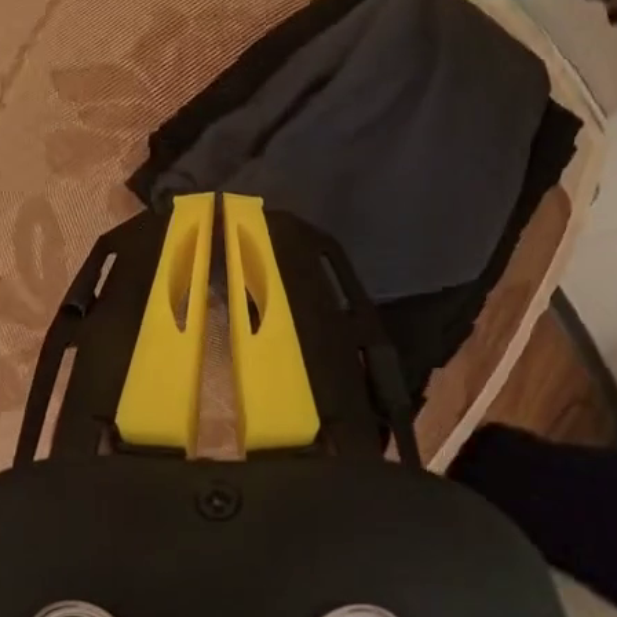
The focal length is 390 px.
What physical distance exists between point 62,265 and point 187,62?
15.6 cm

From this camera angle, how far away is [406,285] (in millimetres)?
241

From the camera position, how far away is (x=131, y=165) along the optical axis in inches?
8.16

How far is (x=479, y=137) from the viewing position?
25.6 cm

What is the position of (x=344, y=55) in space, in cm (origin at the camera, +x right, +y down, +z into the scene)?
(3.0, -15.8, 21.5)

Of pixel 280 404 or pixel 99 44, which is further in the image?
pixel 99 44

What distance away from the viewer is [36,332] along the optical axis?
7.81 inches

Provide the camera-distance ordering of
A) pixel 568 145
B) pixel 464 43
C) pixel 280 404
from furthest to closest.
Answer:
pixel 568 145 > pixel 464 43 > pixel 280 404

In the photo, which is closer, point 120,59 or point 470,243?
point 120,59

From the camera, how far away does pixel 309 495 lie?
5.8cm

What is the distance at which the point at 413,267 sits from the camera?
24.2cm

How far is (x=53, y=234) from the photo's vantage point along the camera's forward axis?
0.642ft

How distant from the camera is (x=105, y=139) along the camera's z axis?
0.199 metres

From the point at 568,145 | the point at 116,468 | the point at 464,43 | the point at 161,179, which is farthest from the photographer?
the point at 568,145

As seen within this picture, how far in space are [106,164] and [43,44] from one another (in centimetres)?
10.4

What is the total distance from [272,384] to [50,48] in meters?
0.263

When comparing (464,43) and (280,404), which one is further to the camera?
(464,43)

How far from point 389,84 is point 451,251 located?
0.115m

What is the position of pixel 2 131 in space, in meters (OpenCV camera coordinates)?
(-0.192, -0.103, 0.175)

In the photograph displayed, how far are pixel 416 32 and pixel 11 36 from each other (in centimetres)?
29.4

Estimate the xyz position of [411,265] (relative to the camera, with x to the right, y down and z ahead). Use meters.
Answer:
(0.064, -0.025, 0.241)

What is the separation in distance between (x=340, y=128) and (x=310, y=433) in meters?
0.193

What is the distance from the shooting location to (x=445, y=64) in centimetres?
24.3
